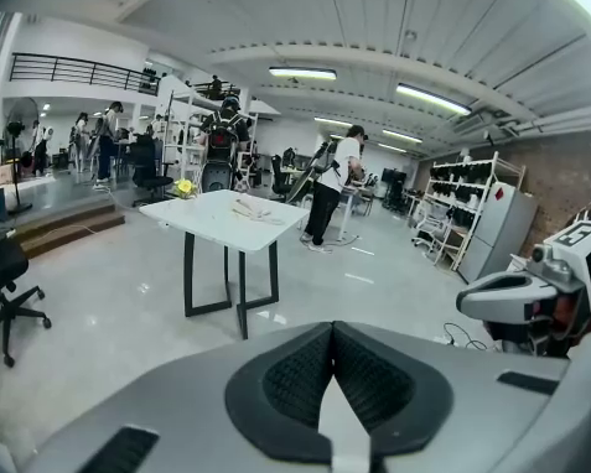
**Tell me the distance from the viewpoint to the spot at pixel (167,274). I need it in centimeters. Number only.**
154.8

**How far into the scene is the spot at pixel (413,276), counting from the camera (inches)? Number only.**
81.6

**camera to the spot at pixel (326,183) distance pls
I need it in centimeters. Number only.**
209.1

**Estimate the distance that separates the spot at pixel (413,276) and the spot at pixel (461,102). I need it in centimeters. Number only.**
331.2

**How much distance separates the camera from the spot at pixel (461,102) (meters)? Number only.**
2.078

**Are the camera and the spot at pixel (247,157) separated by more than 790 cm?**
No.

